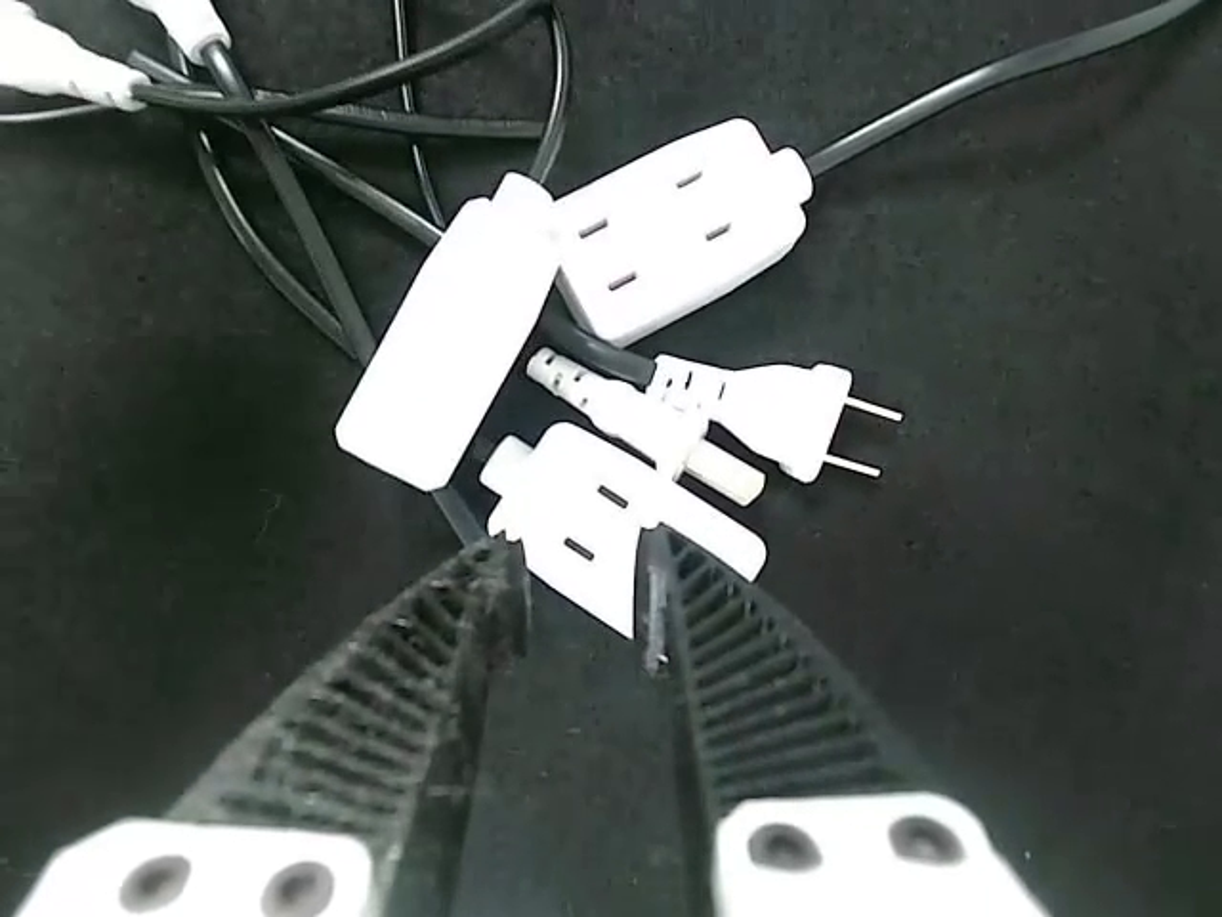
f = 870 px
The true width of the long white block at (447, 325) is twenty-one millimetres.
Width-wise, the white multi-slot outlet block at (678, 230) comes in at thirty-one millimetres.
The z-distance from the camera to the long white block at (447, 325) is one hundred forty-six millimetres.
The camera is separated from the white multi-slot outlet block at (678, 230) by one hundred seventy millimetres.
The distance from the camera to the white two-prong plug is one hundred seventy-one millimetres.
